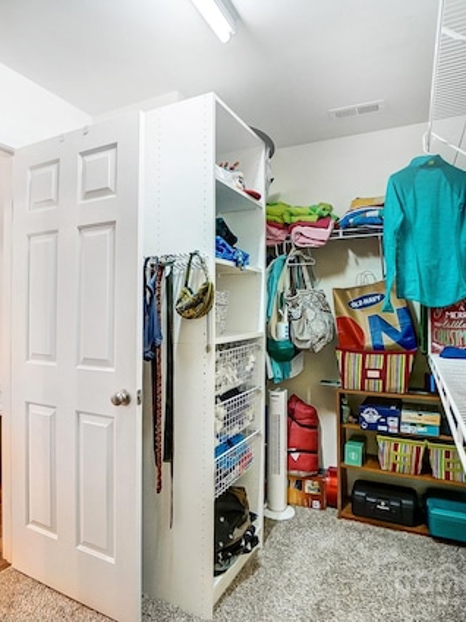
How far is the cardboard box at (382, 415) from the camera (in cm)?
247.3
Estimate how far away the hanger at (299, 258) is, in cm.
286.9
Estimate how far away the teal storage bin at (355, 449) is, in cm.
255.9
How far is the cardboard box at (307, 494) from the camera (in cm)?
269.1
